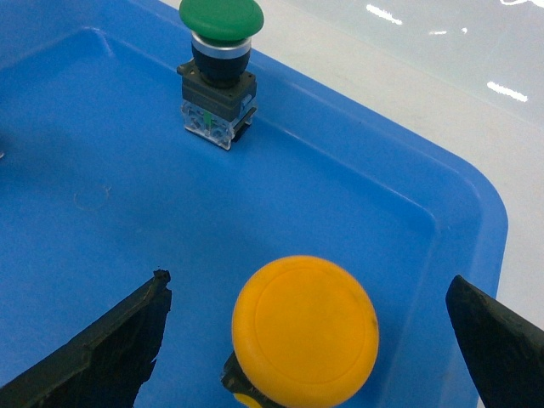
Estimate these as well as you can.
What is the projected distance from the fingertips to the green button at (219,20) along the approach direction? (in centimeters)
9.7
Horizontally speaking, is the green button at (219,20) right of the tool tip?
no
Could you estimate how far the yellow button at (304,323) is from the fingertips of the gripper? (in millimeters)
17
